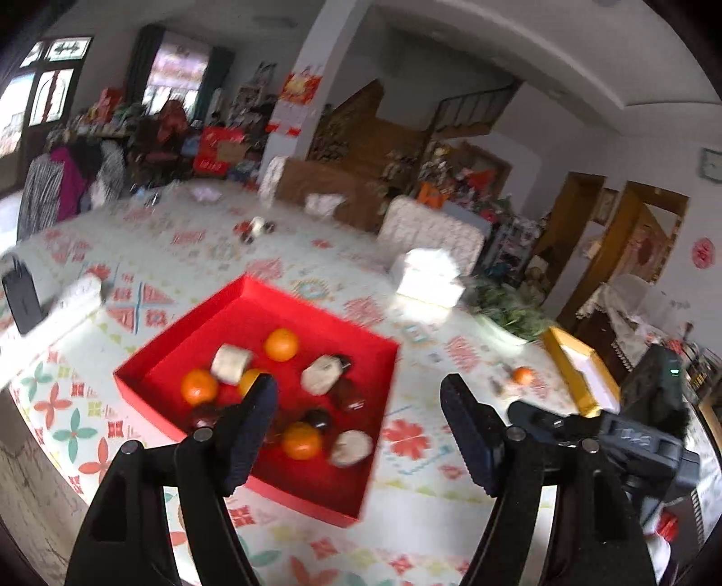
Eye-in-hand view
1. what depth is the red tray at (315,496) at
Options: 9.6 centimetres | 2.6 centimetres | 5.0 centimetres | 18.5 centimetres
18.5 centimetres
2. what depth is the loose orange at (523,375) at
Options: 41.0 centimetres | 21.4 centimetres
41.0 centimetres
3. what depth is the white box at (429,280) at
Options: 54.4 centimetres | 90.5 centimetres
54.4 centimetres
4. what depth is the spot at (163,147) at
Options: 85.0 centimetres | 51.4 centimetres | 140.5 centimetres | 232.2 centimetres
232.2 centimetres
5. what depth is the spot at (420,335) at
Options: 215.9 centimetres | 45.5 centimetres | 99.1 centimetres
45.5 centimetres
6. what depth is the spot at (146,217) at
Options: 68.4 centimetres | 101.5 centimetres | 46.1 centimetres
46.1 centimetres
